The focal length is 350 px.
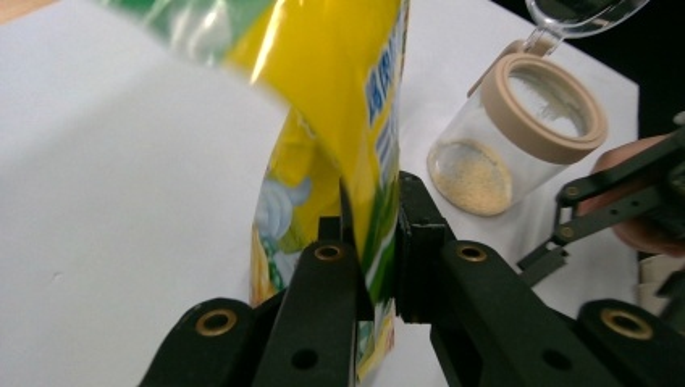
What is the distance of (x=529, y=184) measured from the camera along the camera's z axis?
0.771 feet

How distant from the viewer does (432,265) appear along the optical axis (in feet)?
0.264

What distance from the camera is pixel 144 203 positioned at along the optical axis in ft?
0.682

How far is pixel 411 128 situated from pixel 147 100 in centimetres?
20.3

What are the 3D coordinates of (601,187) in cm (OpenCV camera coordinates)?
(13.8, -0.3, 18.5)

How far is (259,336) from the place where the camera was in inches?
2.41

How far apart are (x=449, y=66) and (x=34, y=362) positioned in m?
0.382

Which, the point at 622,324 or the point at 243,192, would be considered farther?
the point at 243,192

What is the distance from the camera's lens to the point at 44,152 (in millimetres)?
207

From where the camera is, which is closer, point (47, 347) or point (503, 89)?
point (47, 347)

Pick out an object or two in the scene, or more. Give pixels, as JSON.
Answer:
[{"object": "pouch", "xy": [340, 121]}, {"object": "clear jar", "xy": [517, 134]}]

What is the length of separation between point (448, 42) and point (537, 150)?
0.227 m

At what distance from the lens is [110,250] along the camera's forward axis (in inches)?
7.49

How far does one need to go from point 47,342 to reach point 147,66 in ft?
0.623

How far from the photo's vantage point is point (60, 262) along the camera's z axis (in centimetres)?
18.1

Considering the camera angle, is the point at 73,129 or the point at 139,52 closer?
the point at 73,129

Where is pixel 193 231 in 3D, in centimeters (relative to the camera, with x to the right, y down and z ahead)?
(-8.9, 2.2, 20.8)

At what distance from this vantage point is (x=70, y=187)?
20.1 centimetres
